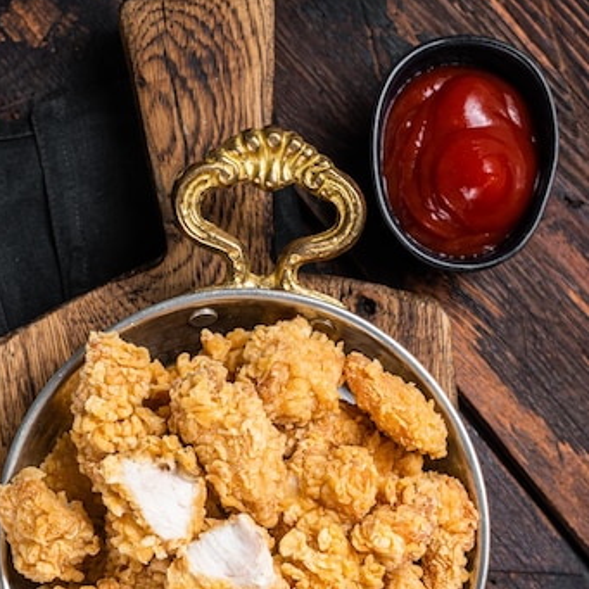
<question>For the black ceramic bowl at (536, 107), is its width over 3.3 cm?</question>
<answer>yes</answer>
<question>Figure out the length of the breaded chicken nugget at (230, 439).</question>
<answer>6.2 cm</answer>
